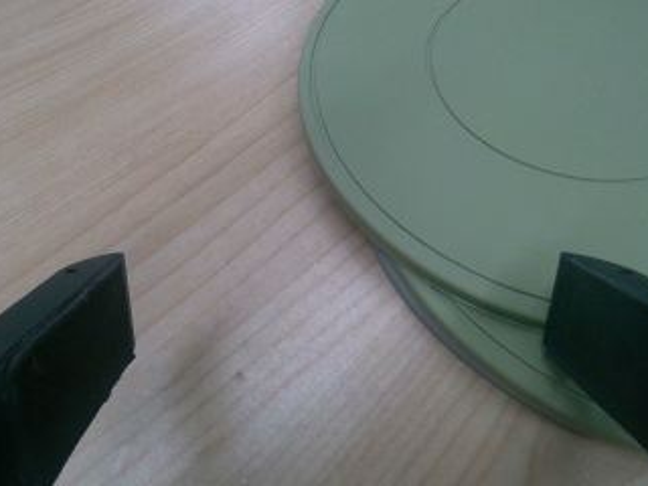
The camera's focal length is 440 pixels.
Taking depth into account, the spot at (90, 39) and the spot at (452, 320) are 171 millimeters apart.
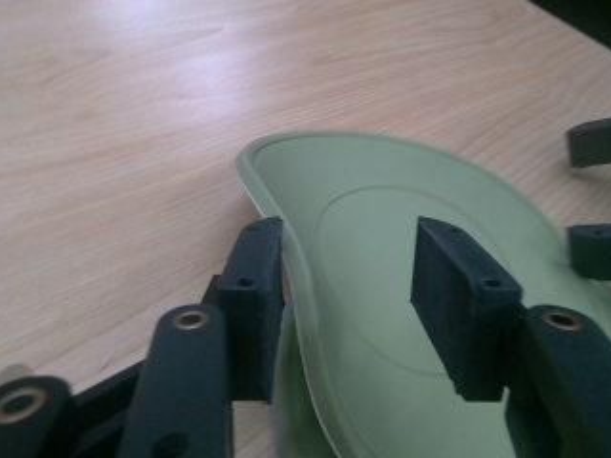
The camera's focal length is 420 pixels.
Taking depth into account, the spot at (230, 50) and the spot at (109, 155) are 107 millimeters apart.
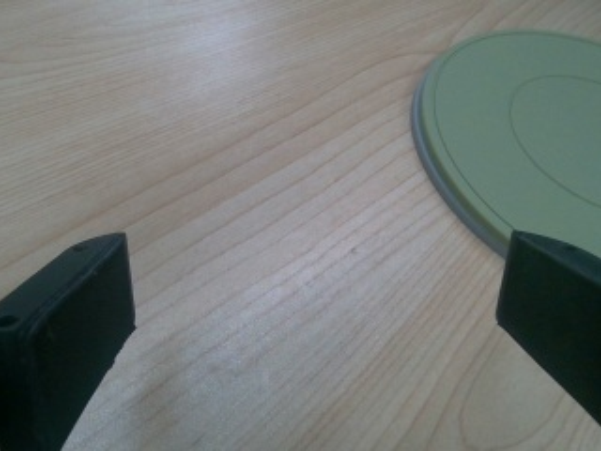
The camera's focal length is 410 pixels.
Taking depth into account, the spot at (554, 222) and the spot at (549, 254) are 89 millimeters apart.
